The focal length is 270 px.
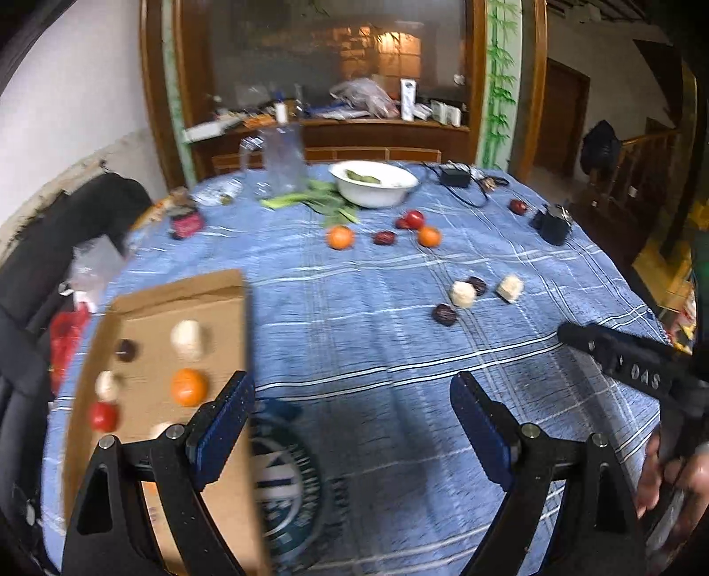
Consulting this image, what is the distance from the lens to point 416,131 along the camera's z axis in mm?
833

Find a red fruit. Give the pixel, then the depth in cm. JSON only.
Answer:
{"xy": [414, 219], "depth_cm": 39.0}

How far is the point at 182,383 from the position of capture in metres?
0.19

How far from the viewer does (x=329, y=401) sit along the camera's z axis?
214 millimetres

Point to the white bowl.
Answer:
(375, 183)

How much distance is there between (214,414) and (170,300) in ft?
0.88

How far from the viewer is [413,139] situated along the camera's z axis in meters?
0.86

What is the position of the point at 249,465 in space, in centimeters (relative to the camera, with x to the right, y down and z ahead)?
(-8.0, 12.8, 17.0)

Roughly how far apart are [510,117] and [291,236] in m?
1.11

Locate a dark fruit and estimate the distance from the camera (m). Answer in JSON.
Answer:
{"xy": [383, 238], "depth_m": 0.365}

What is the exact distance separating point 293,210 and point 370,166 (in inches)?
6.84

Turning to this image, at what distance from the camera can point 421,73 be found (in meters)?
0.79

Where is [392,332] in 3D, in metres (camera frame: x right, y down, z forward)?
(0.039, 0.034, 0.267)

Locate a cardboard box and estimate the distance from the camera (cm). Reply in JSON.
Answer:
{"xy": [142, 310], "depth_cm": 27.2}

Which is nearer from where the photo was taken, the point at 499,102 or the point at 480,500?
the point at 480,500

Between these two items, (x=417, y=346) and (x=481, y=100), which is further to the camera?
(x=481, y=100)

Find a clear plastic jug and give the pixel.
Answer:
(284, 160)

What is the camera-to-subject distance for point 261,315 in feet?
0.92

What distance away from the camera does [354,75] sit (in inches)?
32.71

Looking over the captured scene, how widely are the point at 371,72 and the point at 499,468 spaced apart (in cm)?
121.4

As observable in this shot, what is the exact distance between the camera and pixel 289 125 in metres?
0.41

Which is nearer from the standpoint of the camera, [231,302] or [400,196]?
[231,302]
